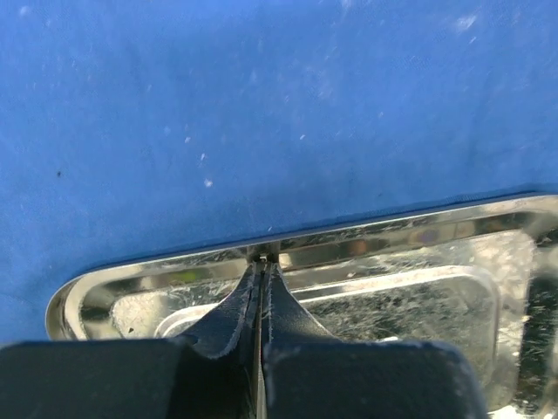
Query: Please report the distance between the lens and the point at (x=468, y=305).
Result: around 16 cm
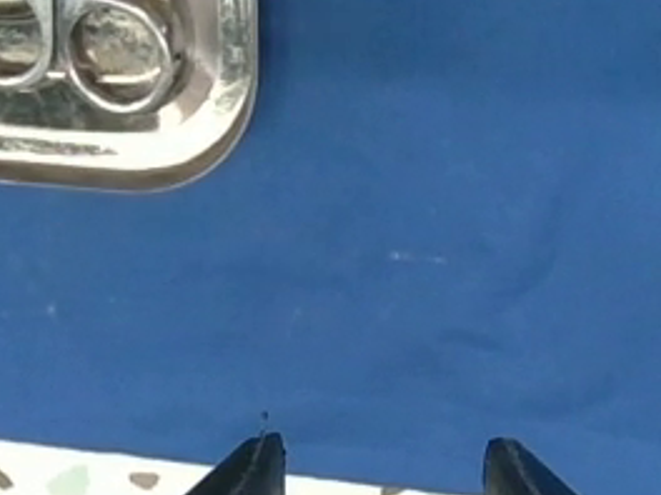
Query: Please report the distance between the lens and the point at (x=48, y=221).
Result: around 26 cm
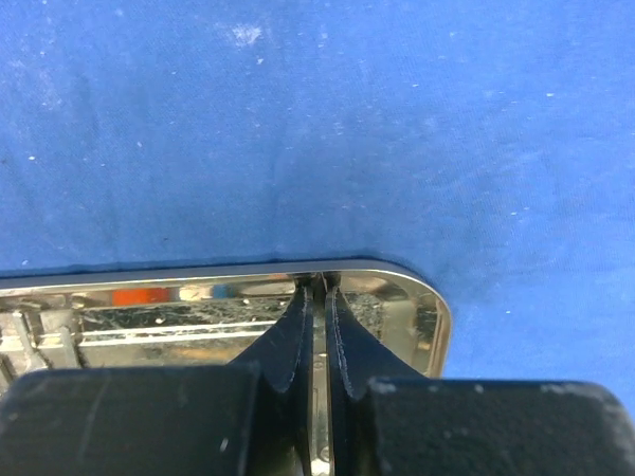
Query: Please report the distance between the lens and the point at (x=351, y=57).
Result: around 10 cm
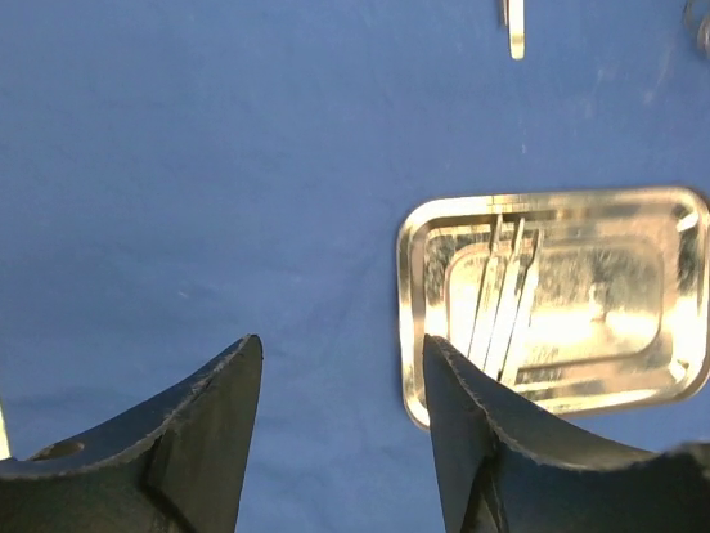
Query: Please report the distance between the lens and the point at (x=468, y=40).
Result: around 32 cm
